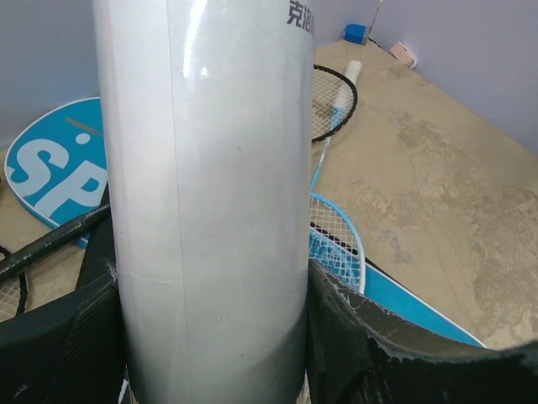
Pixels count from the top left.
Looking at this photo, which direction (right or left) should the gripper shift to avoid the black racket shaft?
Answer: right
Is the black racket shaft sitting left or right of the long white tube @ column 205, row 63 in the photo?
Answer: left
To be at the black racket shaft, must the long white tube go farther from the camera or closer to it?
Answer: farther
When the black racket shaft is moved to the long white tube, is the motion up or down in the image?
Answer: up
